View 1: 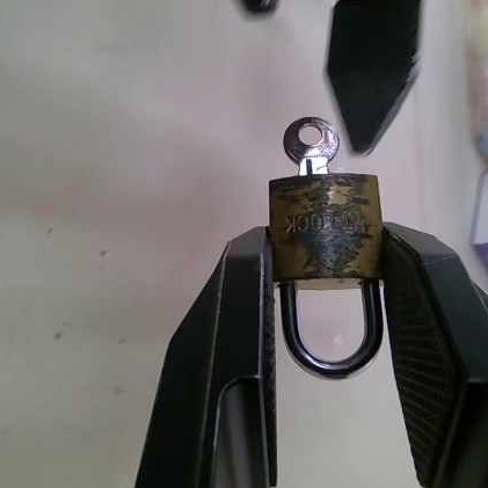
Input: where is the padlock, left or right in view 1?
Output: right
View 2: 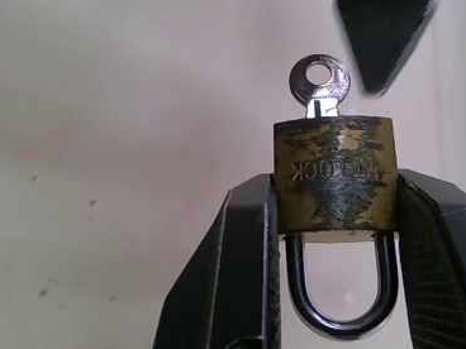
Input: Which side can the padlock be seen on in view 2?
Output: right
